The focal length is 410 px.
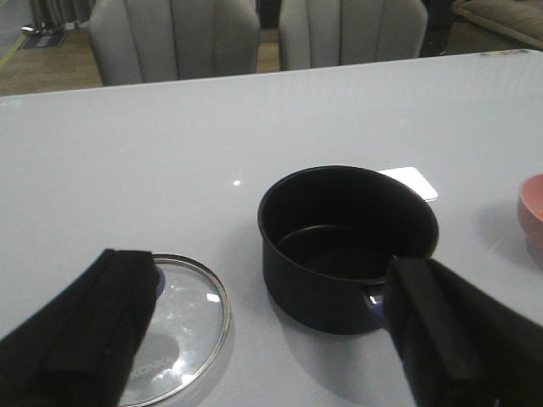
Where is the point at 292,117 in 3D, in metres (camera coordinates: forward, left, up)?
(0.735, -0.035, 0.119)

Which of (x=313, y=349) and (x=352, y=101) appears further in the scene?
(x=352, y=101)

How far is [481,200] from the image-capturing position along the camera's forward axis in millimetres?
543

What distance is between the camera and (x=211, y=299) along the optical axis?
423mm

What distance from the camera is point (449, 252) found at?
46.7 centimetres

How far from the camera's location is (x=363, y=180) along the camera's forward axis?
0.448 metres

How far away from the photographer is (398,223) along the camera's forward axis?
1.444 feet

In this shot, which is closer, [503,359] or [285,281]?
[503,359]

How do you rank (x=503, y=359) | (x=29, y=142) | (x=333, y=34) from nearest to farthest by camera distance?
(x=503, y=359) < (x=29, y=142) < (x=333, y=34)

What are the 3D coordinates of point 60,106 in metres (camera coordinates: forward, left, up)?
(0.748, 0.377, 0.140)

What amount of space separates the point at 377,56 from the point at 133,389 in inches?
47.00

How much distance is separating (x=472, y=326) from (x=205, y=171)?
0.536m

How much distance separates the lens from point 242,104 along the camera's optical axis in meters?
0.770

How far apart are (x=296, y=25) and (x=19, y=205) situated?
34.93 inches

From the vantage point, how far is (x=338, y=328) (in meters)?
0.381

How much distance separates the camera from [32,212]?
1.722 ft

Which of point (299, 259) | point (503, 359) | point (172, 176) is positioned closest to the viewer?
point (503, 359)

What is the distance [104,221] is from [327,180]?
0.908 ft

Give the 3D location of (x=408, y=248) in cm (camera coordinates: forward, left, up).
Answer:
(42.8, -14.0, -6.6)

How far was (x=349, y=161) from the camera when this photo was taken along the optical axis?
0.625 metres

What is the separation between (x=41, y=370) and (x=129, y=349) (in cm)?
2.2

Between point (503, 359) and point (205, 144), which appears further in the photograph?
point (205, 144)

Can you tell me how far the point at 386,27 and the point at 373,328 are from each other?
3.574ft
